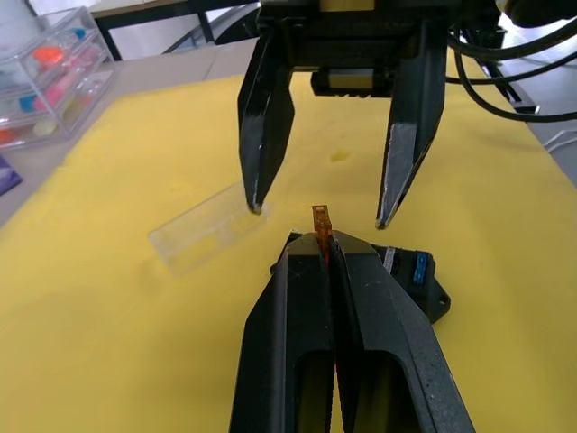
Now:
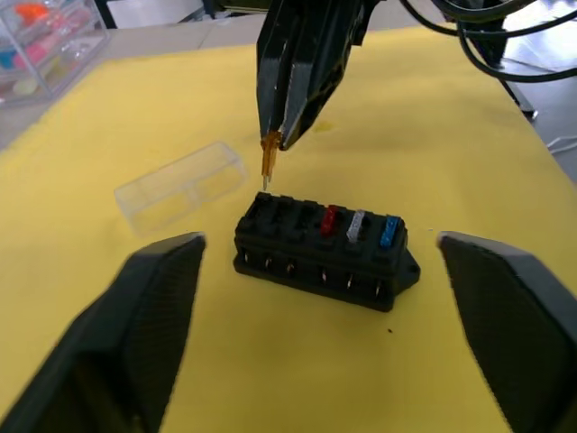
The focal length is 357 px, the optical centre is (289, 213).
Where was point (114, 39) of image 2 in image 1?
[122, 71]
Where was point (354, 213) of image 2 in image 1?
[386, 249]
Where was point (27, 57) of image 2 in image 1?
[46, 99]
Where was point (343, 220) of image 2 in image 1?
[377, 256]
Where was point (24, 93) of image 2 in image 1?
[44, 134]
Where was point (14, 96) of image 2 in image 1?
[35, 137]
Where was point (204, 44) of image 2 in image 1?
[211, 73]
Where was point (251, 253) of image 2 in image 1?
hidden
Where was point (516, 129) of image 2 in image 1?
[527, 148]
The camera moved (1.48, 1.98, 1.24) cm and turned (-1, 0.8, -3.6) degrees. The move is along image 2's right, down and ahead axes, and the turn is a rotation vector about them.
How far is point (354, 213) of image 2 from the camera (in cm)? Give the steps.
In image 1: (386, 249)
Lens distortion: small
Without the rotation = (386, 249) rotated by (1, -0.8, 3.6) degrees = (378, 248)
Shift in y = 248 - 213 = 35 px
Pixels from centre = 248 - 213 = 35 px
Depth = (focal length * move down - pixels from centre * move ahead) / shift = (357 * 1.98 - 35 * 1.24) / 35 = (706.86 - 43.4) / 35 = 663.46 / 35 = 19.0 cm
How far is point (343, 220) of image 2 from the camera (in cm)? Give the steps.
In image 1: (377, 256)
Lens distortion: small
Without the rotation = (377, 256) rotated by (1, -0.8, 3.6) degrees = (369, 255)
Shift in y = 255 - 220 = 35 px
Pixels from centre = 255 - 213 = 42 px
Depth = (focal length * move down - pixels from centre * move ahead) / shift = (357 * 1.98 - 42 * 1.24) / 35 = (706.86 - 52.08) / 35 = 654.78 / 35 = 18.7 cm
